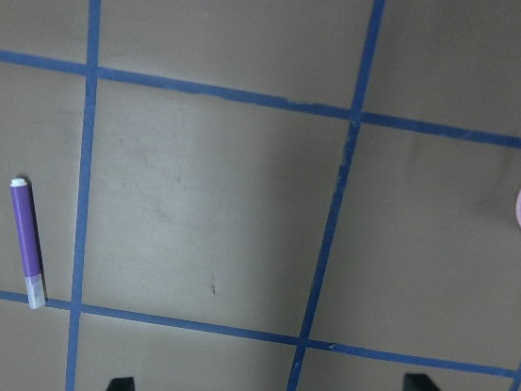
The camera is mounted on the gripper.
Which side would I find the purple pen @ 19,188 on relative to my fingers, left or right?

left

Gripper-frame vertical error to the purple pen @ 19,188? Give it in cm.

up: 7

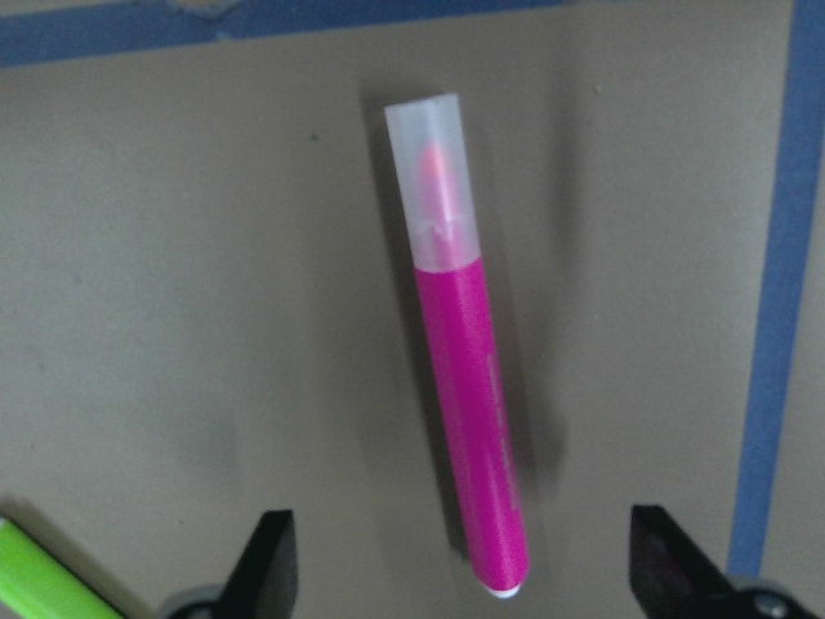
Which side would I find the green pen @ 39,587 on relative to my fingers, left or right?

left

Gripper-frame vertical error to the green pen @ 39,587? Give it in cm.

down: 2

